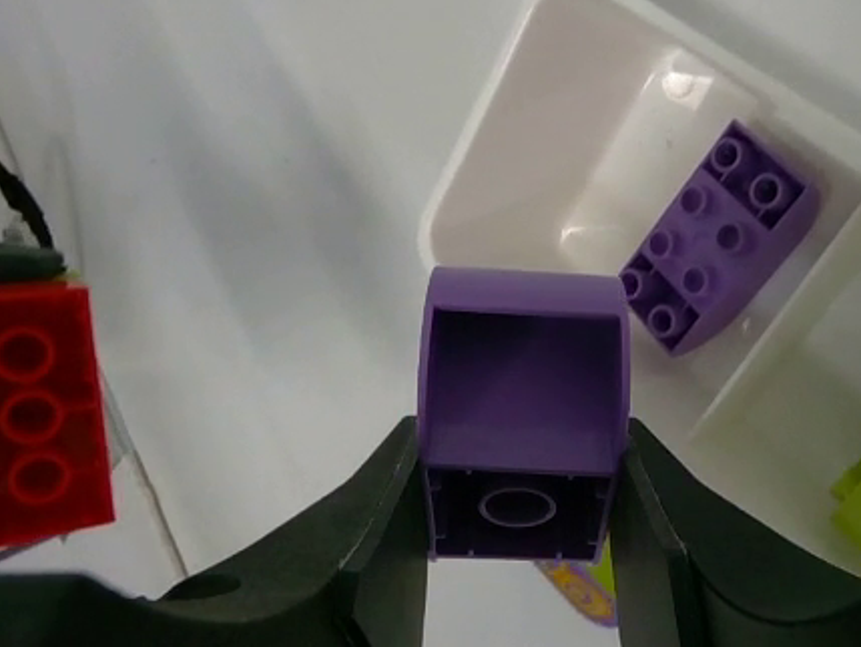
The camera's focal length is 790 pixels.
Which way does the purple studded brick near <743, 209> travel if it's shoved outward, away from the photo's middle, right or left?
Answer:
right
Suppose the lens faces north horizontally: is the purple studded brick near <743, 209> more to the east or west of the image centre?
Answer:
east
